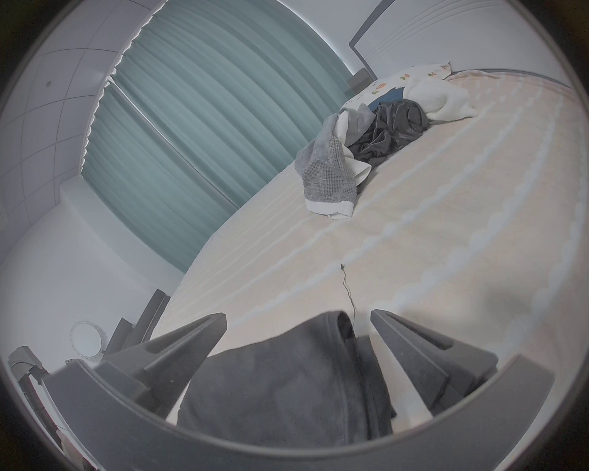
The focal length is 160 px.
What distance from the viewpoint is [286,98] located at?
1.100 meters

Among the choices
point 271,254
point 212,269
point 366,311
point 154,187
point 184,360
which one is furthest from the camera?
point 154,187

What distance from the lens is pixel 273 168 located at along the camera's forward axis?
1.464 m

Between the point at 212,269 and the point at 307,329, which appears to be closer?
the point at 307,329

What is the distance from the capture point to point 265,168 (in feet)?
4.787

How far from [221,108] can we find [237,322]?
1.641 meters

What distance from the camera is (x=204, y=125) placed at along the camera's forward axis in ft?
3.868

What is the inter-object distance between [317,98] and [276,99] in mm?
351

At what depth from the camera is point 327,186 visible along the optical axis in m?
0.271

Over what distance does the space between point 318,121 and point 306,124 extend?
4.53 inches

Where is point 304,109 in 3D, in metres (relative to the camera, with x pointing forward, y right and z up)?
(1.159, 0.088, 1.095)

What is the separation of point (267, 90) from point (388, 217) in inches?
60.23

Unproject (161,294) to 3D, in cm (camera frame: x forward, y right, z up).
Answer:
(181.4, -192.6, -84.5)

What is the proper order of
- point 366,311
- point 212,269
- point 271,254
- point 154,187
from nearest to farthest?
point 366,311, point 271,254, point 212,269, point 154,187

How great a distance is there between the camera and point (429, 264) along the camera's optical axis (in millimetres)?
115

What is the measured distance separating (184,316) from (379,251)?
64.4 cm

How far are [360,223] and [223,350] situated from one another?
0.300 metres

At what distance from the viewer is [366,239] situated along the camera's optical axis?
0.613 feet

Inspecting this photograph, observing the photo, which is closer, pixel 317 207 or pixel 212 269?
pixel 317 207

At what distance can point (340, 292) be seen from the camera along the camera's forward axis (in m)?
0.163

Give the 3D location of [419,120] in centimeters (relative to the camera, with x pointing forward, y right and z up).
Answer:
(22.6, 25.7, 23.5)

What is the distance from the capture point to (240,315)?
0.846ft

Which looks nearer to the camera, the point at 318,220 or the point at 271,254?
the point at 318,220
